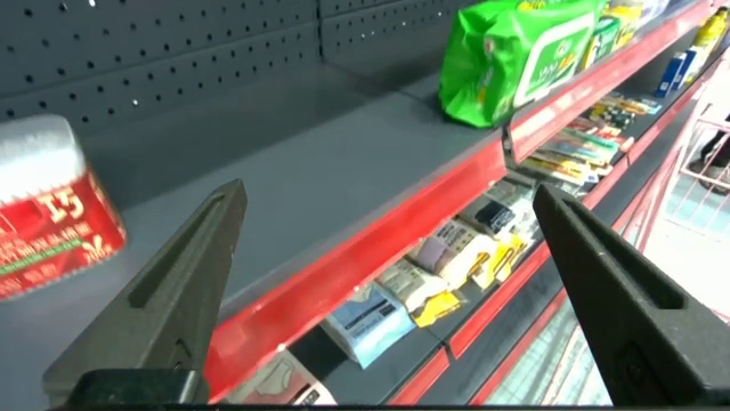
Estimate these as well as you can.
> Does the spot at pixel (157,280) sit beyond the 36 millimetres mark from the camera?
yes
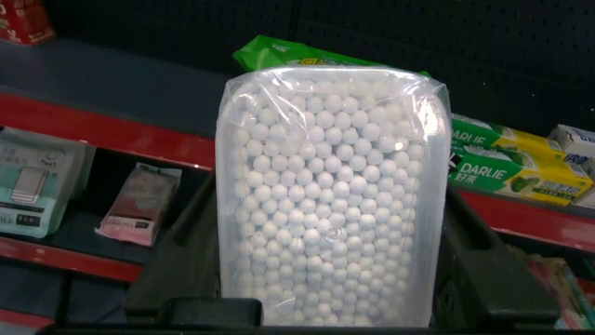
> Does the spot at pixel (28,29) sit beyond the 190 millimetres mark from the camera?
yes
